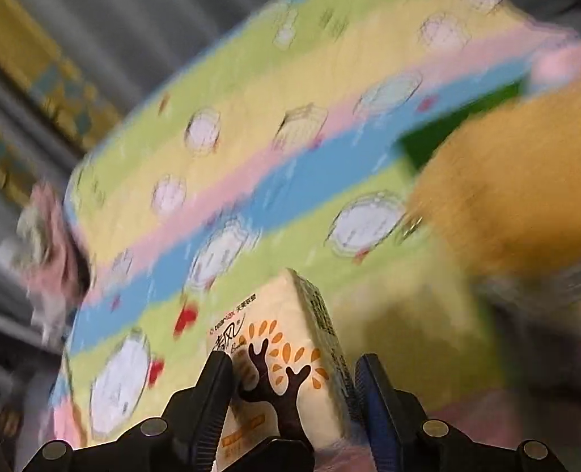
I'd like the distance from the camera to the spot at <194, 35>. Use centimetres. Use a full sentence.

The estimated depth of the spot at <194, 35> from the camera is 85.8 centimetres.

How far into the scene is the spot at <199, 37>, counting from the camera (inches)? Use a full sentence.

The estimated depth of the spot at <199, 37> from the camera is 33.9 inches.

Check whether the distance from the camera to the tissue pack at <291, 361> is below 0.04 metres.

Nope.

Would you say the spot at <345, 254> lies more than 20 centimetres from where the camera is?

Yep.

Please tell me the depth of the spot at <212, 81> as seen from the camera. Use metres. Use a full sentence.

The depth of the spot at <212, 81> is 0.579 metres.

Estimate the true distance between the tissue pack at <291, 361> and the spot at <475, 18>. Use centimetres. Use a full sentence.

In the real scene, the tissue pack at <291, 361> and the spot at <475, 18> are separated by 62.9 centimetres, point to point.

